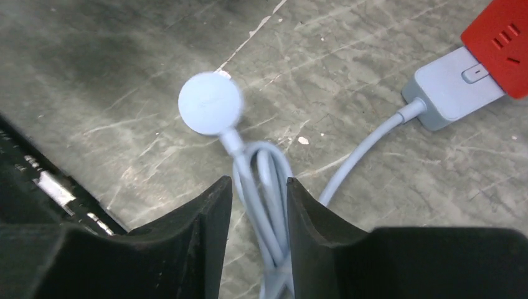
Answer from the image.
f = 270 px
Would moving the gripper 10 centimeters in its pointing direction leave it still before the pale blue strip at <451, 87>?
no
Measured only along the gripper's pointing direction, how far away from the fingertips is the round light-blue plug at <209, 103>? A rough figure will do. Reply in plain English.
Looks like 4 centimeters.
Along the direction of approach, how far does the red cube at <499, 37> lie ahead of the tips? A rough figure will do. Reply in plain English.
Roughly 8 centimeters.
